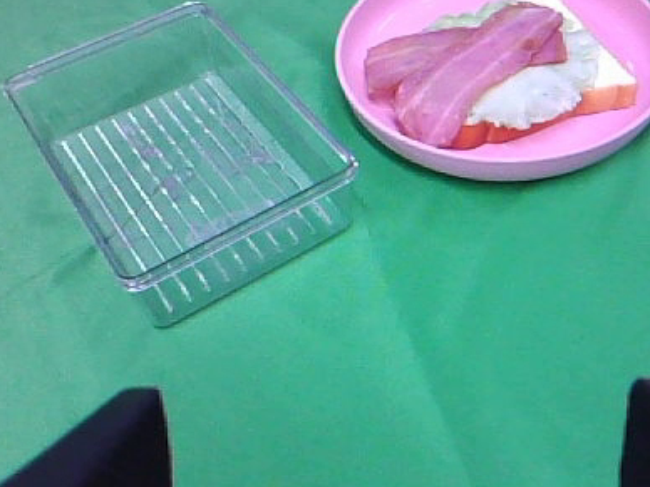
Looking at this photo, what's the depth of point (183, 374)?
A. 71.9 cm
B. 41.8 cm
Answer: B
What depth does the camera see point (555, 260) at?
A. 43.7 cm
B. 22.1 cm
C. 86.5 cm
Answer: A
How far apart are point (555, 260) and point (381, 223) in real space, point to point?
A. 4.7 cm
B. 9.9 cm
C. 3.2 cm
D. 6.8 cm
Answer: B
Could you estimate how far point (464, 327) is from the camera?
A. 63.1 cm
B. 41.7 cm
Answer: B
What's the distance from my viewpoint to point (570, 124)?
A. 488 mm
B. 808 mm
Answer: A
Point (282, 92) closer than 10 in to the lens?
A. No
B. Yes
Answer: A
